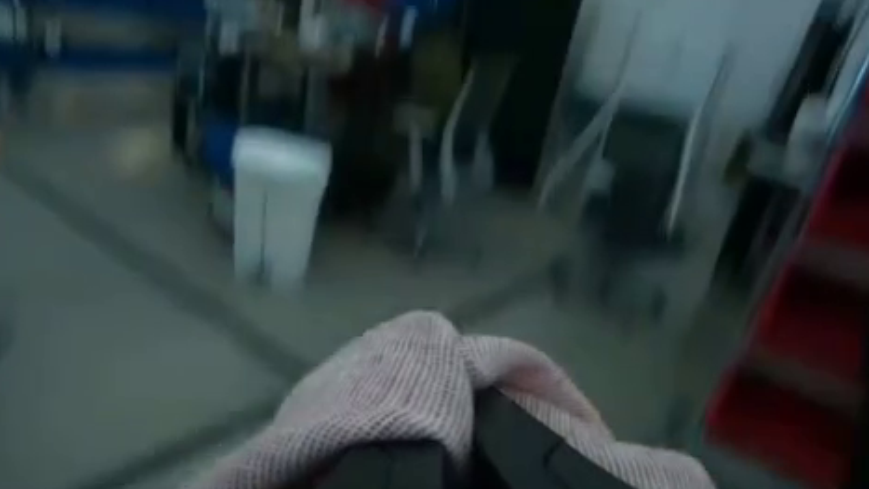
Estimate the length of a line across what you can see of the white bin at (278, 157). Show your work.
Physical size ≈ 38.7 cm
Edge pixels: (235, 199), (317, 219)
Size in pixels = √((317 - 235)² + (219 - 199)²) = 84 px
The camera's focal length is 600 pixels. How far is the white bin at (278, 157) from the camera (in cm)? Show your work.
Distance from the camera = focal length × physical size / size in pixels = 600 × 38.7 / 84 = 276.4 cm
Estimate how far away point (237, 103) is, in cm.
356.4
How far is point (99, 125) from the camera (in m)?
4.137
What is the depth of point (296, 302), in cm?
283.7
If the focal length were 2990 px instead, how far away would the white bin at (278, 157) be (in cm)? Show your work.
Distance from the camera = focal length × physical size / size in pixels = 2990 × 38.7 / 84 = 1377.5 cm
